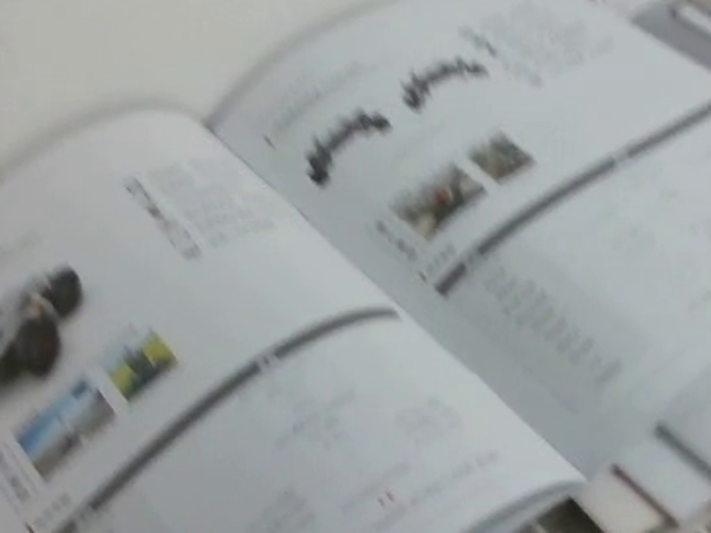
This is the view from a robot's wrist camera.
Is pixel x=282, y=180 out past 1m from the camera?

no

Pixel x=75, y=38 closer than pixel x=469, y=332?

no

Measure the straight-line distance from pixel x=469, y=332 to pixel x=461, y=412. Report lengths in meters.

Roughly 0.046m.

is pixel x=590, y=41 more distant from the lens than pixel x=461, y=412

yes

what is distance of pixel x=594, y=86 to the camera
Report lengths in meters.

It's roughly 0.569m from the lens.

